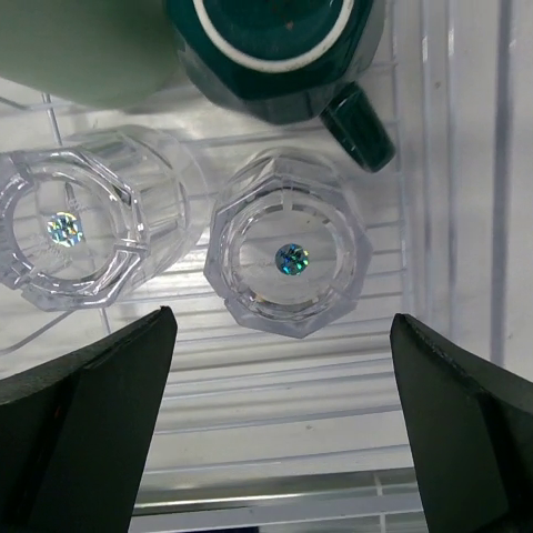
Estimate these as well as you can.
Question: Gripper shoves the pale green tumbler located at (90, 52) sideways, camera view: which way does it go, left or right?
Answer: left

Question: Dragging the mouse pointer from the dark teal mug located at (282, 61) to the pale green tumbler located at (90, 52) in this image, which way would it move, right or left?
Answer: left

